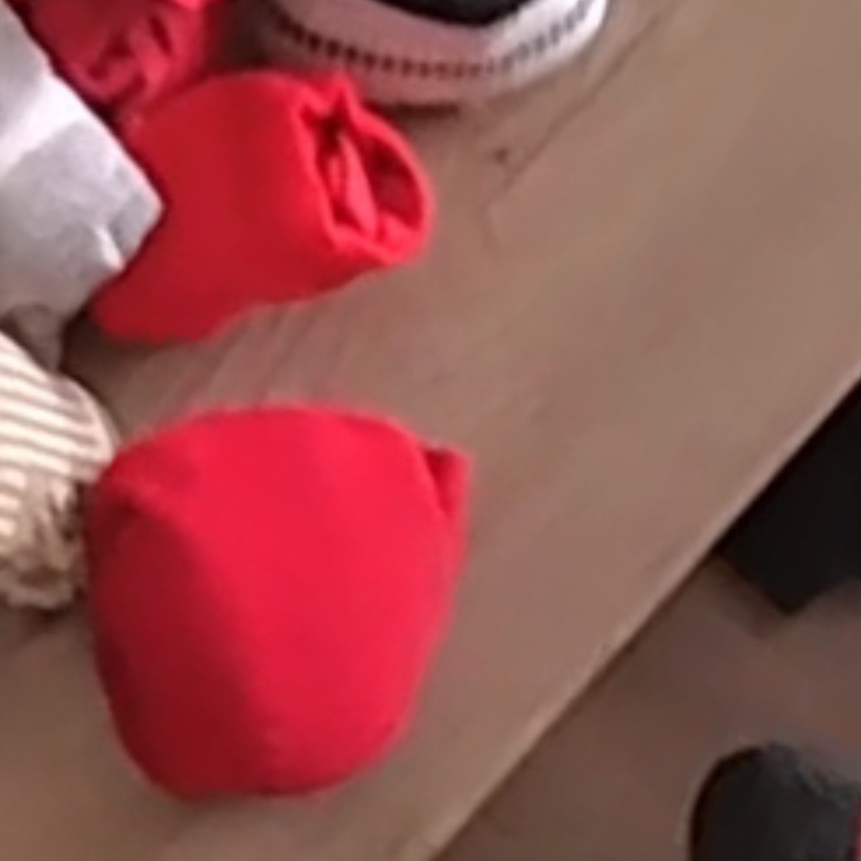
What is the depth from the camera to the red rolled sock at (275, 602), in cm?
53.1
